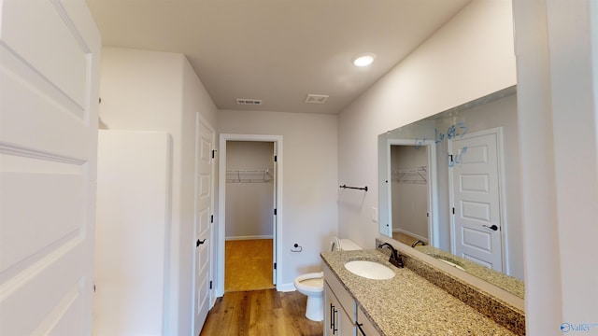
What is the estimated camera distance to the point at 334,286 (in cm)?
164

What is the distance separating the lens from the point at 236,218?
538 centimetres

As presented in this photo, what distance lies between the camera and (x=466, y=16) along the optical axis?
122 cm

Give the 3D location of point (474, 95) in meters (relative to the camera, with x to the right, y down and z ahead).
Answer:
(0.88, -0.36, 1.19)

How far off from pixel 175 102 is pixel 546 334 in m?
1.94

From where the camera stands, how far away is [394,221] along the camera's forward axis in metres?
1.88

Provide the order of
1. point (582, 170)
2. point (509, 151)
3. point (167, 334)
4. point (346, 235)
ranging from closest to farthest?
point (582, 170) → point (509, 151) → point (167, 334) → point (346, 235)

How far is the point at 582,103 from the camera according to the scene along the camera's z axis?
26 centimetres

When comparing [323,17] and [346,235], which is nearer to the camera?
[323,17]

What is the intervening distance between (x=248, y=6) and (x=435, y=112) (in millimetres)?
1239

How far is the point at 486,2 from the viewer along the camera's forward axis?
1.11 m

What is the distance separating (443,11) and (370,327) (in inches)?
65.0

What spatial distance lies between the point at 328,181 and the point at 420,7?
2.25 metres

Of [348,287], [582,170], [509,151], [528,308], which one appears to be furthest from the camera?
[348,287]

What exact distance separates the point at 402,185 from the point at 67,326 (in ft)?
6.15

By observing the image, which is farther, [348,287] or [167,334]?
[167,334]

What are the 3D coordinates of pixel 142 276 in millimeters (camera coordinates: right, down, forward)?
(-989, 688, 1496)

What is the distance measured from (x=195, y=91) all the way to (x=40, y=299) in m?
1.82

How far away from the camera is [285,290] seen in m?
3.05

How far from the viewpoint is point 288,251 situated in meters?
3.11

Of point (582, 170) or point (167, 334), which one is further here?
point (167, 334)

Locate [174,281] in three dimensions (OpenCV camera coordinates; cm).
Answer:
(-87, 79, 165)

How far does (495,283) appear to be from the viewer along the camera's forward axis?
1062mm
